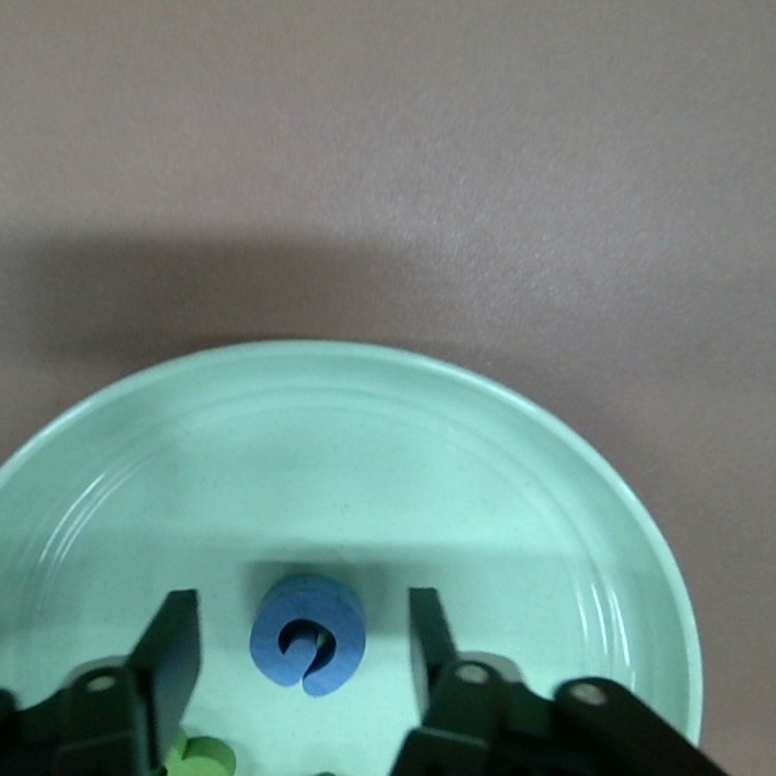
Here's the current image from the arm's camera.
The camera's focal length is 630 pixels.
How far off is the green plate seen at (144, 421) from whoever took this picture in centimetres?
15.7 centimetres
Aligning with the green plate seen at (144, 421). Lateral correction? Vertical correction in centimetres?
left: 3.9 centimetres, up: 5.2 centimetres
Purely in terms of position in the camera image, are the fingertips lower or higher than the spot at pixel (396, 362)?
lower
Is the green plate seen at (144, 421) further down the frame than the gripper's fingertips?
no
